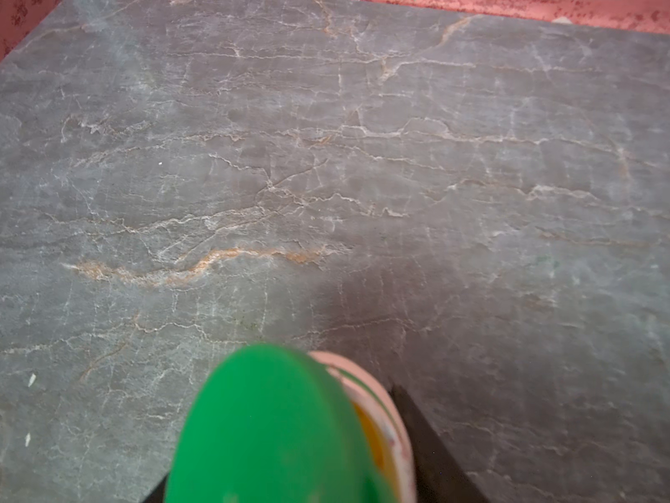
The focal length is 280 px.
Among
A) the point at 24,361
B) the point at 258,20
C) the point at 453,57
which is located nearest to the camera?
the point at 24,361

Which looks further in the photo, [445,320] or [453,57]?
[453,57]

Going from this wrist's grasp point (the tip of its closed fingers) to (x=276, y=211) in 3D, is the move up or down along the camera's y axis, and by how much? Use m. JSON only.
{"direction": "up", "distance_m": 0.074}

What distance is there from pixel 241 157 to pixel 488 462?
223 mm

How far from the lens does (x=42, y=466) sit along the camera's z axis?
0.448 ft

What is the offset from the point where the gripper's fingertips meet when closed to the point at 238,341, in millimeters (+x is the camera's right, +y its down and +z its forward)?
(-46, 1, 65)

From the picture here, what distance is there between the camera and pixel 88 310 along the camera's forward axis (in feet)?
0.543

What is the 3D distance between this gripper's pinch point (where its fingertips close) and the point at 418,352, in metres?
0.084

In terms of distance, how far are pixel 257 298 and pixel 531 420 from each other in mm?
152

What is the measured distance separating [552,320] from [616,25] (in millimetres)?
258

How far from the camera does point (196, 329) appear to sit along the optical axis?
0.162m

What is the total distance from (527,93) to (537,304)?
154 millimetres

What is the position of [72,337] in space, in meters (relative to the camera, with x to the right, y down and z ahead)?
(-0.161, 0.049, 0.160)

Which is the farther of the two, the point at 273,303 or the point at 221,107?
the point at 221,107

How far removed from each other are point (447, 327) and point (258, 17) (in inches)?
12.11

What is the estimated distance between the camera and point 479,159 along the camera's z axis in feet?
0.668

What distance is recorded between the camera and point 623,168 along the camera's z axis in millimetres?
200

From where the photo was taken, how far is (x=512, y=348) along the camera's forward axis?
0.527ft

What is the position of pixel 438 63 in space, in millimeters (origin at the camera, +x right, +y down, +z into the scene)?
(84, -146, 239)

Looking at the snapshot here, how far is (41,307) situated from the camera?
16.6 centimetres

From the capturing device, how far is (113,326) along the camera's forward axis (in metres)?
0.162

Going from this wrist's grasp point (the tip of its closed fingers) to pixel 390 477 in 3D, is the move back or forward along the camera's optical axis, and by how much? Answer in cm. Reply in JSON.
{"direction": "back", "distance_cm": 3.0}

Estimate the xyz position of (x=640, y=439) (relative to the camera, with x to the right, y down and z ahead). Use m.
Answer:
(0.140, 0.081, 0.147)

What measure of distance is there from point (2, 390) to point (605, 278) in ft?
1.153

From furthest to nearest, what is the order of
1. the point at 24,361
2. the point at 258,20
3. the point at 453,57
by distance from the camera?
the point at 258,20 > the point at 453,57 > the point at 24,361

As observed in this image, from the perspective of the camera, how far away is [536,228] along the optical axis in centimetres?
18.5

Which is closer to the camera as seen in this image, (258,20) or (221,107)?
(221,107)
